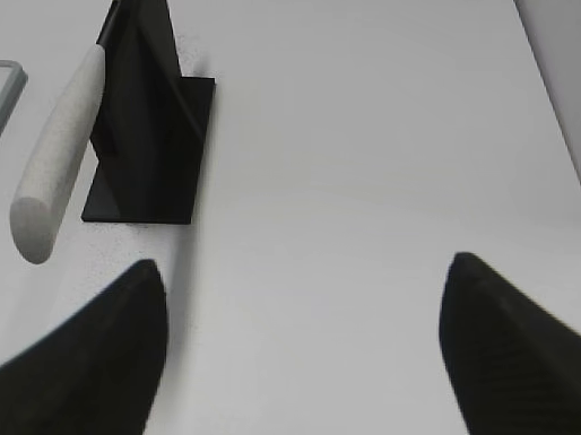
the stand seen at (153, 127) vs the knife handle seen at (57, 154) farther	stand
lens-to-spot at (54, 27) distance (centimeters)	53.4
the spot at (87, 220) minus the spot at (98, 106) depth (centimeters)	11.4
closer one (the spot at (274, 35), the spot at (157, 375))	spot at (157, 375)
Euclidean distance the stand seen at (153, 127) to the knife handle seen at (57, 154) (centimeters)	15.2
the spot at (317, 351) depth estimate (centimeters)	35.9
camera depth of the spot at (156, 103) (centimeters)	40.4
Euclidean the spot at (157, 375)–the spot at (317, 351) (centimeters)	25.4
